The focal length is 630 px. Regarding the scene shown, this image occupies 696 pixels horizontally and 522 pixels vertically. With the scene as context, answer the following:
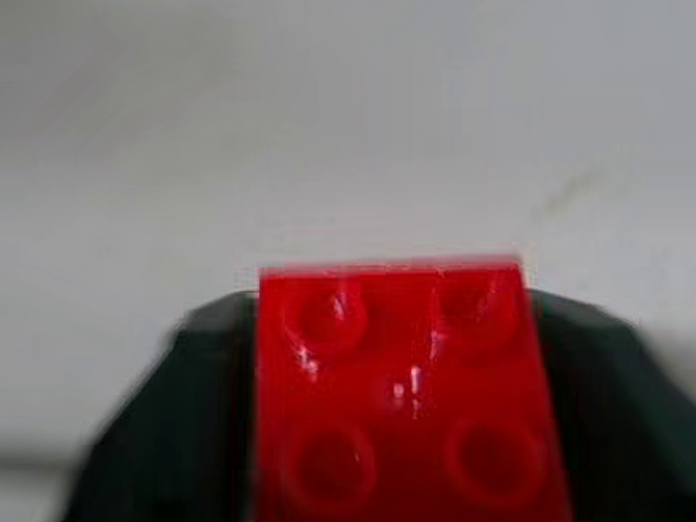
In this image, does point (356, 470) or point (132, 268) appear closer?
point (356, 470)

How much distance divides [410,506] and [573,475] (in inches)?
0.86

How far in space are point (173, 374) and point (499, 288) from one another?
0.138 ft

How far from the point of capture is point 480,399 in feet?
0.251

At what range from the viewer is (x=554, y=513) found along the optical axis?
0.072 metres

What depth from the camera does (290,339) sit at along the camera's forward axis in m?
0.078

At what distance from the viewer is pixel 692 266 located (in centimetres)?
12.5

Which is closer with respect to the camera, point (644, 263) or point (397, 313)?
point (397, 313)

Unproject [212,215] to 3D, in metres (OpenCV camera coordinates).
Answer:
(-0.027, -0.009, 0.126)

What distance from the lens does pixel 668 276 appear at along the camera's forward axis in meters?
0.124

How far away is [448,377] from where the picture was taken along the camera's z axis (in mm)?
78

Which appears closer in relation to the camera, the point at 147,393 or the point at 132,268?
the point at 147,393

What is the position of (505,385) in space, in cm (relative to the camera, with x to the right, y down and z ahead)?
(1.9, 1.5, 7.7)

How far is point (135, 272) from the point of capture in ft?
0.390

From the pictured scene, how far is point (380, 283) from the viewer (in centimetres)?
8.1

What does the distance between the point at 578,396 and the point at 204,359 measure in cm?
4.6

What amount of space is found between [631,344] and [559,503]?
2.1 cm

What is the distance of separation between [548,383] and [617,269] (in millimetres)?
51

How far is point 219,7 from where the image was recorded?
15.1cm

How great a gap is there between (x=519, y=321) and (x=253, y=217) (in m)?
0.064

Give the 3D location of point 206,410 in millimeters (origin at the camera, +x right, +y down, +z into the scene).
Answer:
(-16, 17, 70)
